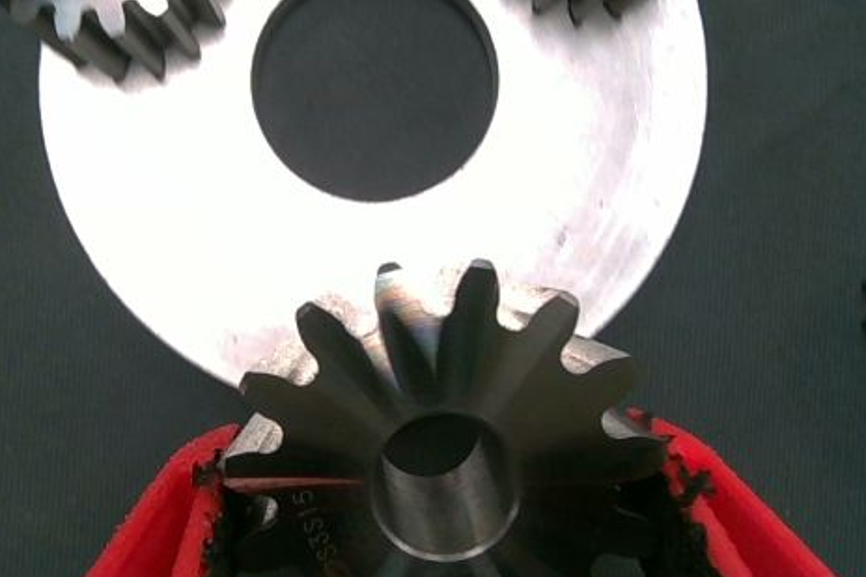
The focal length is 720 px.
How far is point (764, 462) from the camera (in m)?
0.157
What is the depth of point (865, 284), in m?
0.157
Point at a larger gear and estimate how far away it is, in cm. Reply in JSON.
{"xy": [469, 482], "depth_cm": 9.0}
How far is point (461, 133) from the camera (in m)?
0.155
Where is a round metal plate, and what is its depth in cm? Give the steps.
Position in the image: (191, 217)
Opposite edges: (41, 101), (704, 101)
Span in pixels = 704 - 41 = 663 px
Real span ≈ 13.8 cm
Depth = focal length * real span / span in pixels = 720 * 13.8 / 663 = 15.0 cm
